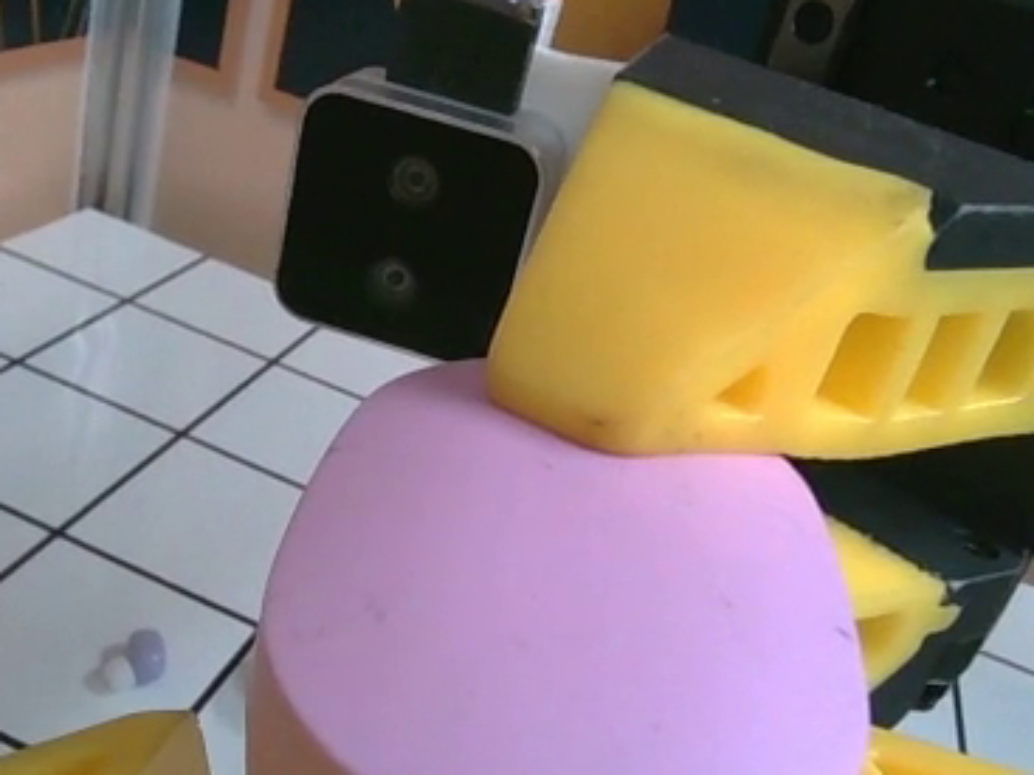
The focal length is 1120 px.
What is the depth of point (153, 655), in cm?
41.7
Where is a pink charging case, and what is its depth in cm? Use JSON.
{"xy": [562, 717], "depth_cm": 6.5}
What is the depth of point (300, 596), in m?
0.072
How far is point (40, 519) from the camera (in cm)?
48.1
